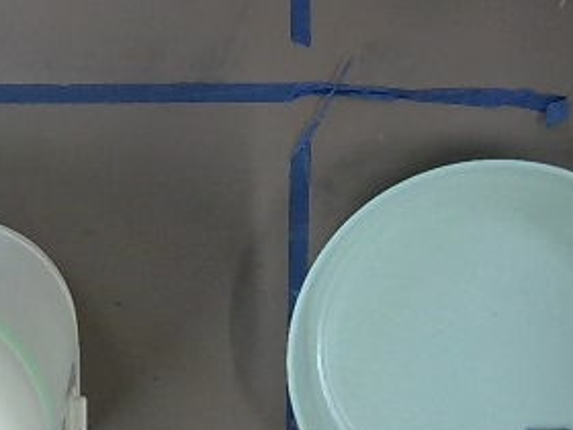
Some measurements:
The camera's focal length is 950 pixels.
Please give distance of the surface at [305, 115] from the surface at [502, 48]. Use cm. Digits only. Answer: 10.2
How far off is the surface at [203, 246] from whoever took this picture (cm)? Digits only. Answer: 48.6
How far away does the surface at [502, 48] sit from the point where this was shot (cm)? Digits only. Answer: 47.9
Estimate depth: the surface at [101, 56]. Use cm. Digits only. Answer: 46.0
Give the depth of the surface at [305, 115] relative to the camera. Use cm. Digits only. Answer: 47.7
